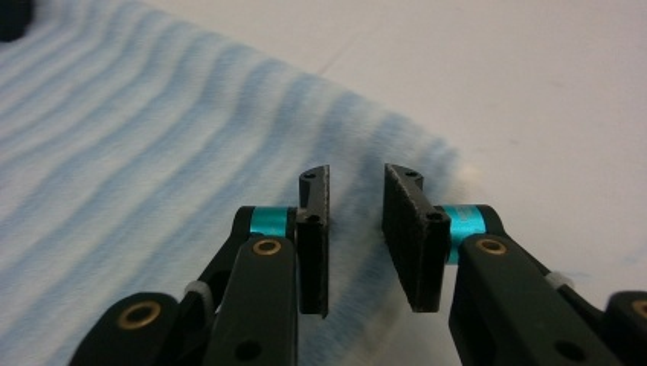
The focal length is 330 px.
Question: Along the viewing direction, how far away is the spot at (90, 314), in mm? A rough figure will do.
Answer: I'd say 101 mm.

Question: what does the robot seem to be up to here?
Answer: probably handling or folding a cloth

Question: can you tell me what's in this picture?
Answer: a black robot gripper with teal bands is held open over a blue and white striped cloth lying on a pale surface.

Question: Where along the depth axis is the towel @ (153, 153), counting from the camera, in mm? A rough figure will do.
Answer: It's about 135 mm away.

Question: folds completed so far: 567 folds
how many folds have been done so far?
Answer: 567 folds

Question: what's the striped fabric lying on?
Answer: a plain whitish surface

